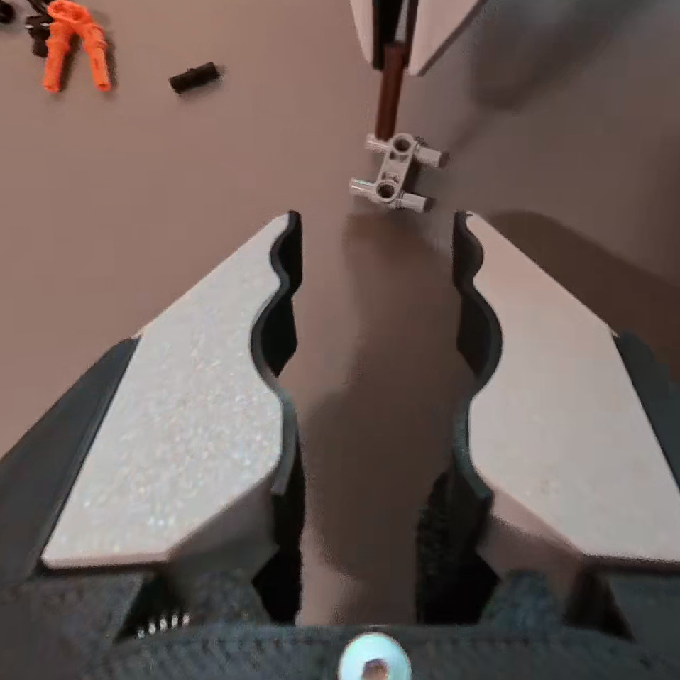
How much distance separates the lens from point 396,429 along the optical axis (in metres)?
0.162

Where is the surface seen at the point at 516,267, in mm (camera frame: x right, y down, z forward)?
(35, -14, 106)

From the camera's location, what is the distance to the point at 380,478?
16.0cm

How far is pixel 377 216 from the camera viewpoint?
0.173m

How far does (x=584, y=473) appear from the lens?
0.071 m

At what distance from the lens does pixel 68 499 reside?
7.3cm

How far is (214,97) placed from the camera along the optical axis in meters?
0.189

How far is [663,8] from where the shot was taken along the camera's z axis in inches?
6.74

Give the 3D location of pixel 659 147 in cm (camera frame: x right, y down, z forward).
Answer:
(10.0, -6.0, 16.4)

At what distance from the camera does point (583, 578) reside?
63 mm

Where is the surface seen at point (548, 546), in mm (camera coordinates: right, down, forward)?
(24, 23, 65)

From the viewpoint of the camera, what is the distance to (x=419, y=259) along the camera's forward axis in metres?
0.169
